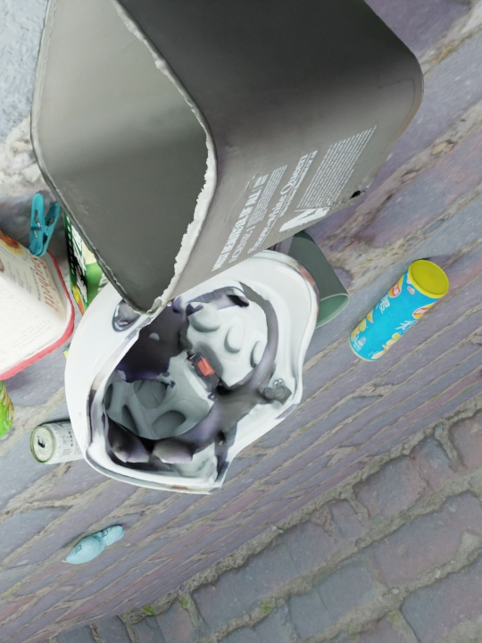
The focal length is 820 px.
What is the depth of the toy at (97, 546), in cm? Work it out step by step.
Opposite edges: (66, 562), (122, 525)
Real size across the view ≈ 15.5 cm
Size in pixels = √((122 − 66)² + (562 − 525)²) = 67 px
Depth = focal length × real size / size in pixels = 820 × 15.5 / 67 = 189.7 cm
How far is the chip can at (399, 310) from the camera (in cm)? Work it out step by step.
Opposite edges: (354, 353), (440, 267)
Real size across the view ≈ 20.5 cm
Size in pixels = √((440 − 354)² + (353 − 267)²) = 122 px
Depth = focal length × real size / size in pixels = 820 × 20.5 / 122 = 137.8 cm
